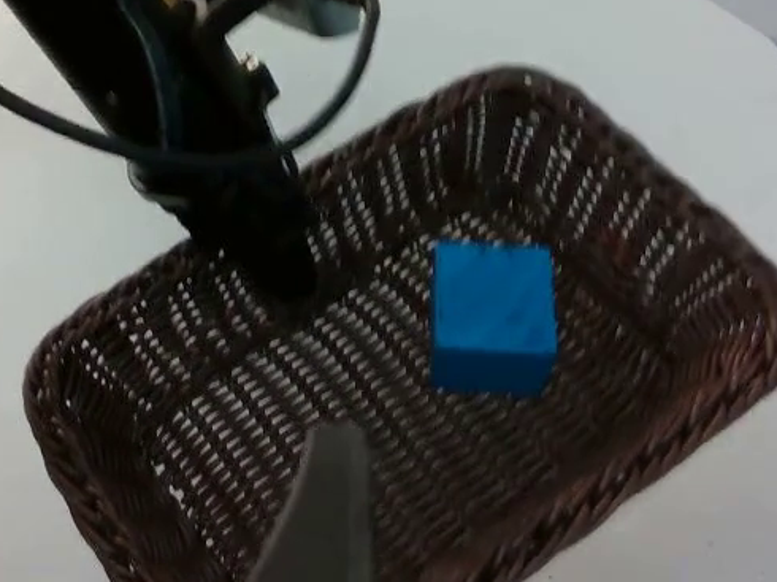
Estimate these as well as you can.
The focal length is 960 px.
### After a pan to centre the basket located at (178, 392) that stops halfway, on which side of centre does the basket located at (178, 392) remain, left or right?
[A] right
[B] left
[B]

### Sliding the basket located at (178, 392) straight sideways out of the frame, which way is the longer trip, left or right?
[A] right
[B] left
[A]

